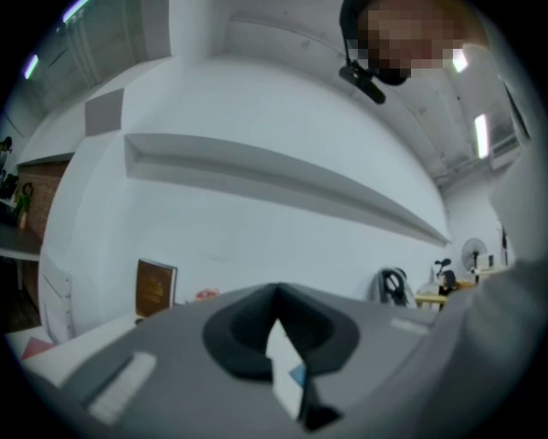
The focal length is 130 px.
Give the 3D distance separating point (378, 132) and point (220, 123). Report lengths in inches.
60.5 in
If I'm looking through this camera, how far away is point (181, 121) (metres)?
0.415 m
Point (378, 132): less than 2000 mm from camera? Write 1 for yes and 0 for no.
1
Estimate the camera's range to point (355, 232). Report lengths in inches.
27.9 in
